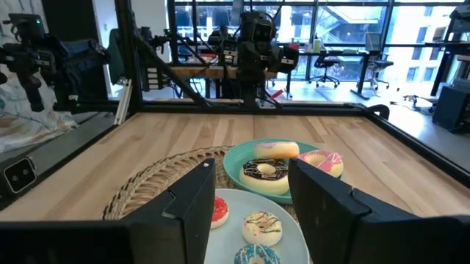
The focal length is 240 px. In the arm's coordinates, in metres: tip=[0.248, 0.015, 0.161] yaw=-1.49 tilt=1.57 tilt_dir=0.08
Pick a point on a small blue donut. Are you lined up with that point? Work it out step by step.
Small blue donut: at (255, 251)
Going straight down, the gripper lands: below the image
Offset right in the image ≈ 0.007 m
Offset up in the image ≈ 0.098 m
Image right, in the arm's axes = (cos(yaw), sin(yaw)) = (cos(-1.49), sin(-1.49)) = (0.081, -0.997)
Image up, in the arm's axes = (-sin(yaw), cos(yaw)) = (0.997, 0.081)
Move = offset right · image right + offset up · image up = 0.007 · (0.081, -0.997) + 0.098 · (0.997, 0.081) = (0.098, 0.001) m
Goal = tip + move = (0.248, 0.015) + (0.098, 0.001) = (0.346, 0.016) m
Distance to move = √(0.098² + 0.001²) = 0.098 m
Lined up (within 0.02 m)? 0.098 ≥ 0.02, so no
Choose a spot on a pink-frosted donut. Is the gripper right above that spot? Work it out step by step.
Pink-frosted donut: at (325, 160)
Going straight down, the gripper lands: below the image
Offset right in the image ≈ 0.132 m
Offset up in the image ≈ 0.245 m
Image right, in the arm's axes = (cos(yaw), sin(yaw)) = (cos(-1.49), sin(-1.49)) = (0.081, -0.997)
Image up, in the arm's axes = (-sin(yaw), cos(yaw)) = (0.997, 0.081)
Move = offset right · image right + offset up · image up = 0.132 · (0.081, -0.997) + 0.245 · (0.997, 0.081) = (0.255, -0.112) m
Goal = tip + move = (0.248, 0.015) + (0.255, -0.112) = (0.503, -0.097) m
Distance to move = √(0.255² + (-0.112)²) = 0.279 m
Lined up (within 0.02 m)? 0.279 ≥ 0.02, so no
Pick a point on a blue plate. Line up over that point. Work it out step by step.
Blue plate: at (240, 154)
Going straight down, the gripper lands: below the image
Offset right in the image ≈ -0.002 m
Offset up in the image ≈ 0.332 m
Image right, in the arm's axes = (cos(yaw), sin(yaw)) = (cos(-1.49), sin(-1.49)) = (0.081, -0.997)
Image up, in the arm's axes = (-sin(yaw), cos(yaw)) = (0.997, 0.081)
Move = offset right · image right + offset up · image up = -0.002 · (0.081, -0.997) + 0.332 · (0.997, 0.081) = (0.331, 0.029) m
Goal = tip + move = (0.248, 0.015) + (0.331, 0.029) = (0.579, 0.044) m
Distance to move = √(0.331² + 0.029²) = 0.332 m
Lined up before moving (within 0.02 m)? 0.332 ≥ 0.02, so no
